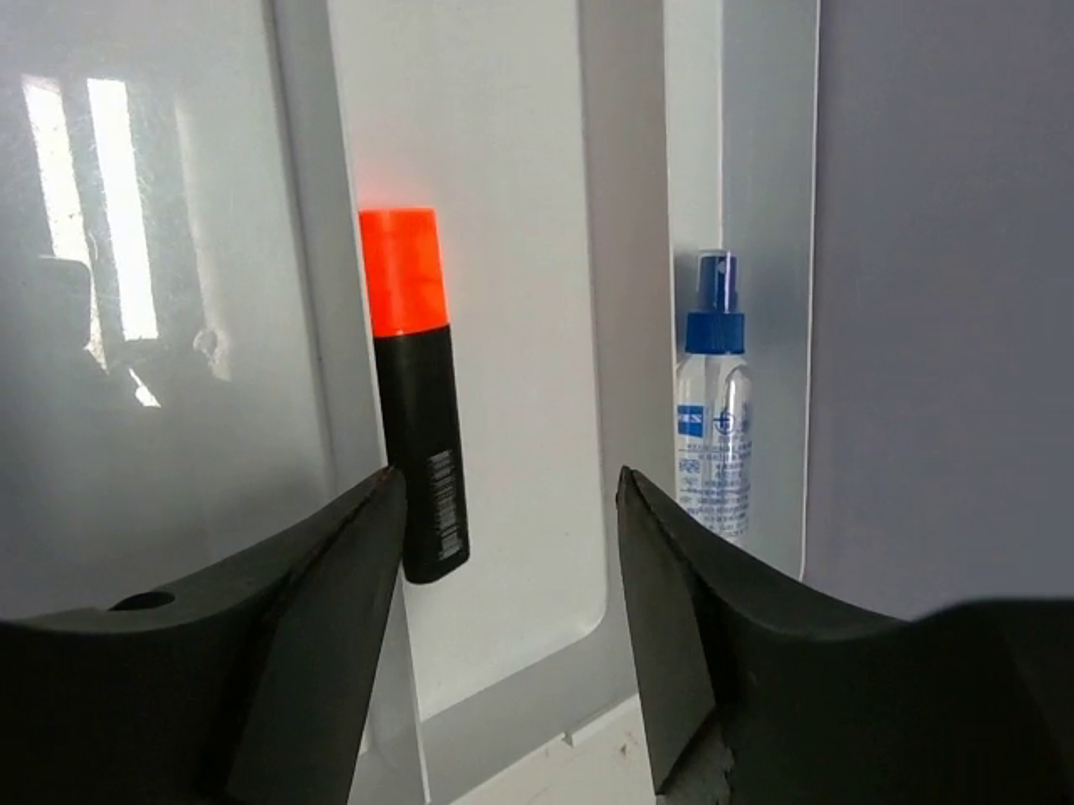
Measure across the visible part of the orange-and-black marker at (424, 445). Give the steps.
Physical size: about 10.4 cm
Endpoints: (396, 210), (441, 578)
Size in pixels = sqrt((441 - 396)^2 + (578 - 210)^2) = 371 px
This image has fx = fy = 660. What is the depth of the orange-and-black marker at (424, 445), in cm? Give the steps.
Distance from the camera = focal length * physical size / size in pixels = 660 * 10.4 / 371 = 18.5 cm
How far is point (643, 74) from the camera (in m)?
0.200
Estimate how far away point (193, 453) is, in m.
0.158
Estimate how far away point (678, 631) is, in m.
0.088
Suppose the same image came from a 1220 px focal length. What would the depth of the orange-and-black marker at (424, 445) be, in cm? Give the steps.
Distance from the camera = focal length * physical size / size in pixels = 1220 * 10.4 / 371 = 34.2 cm
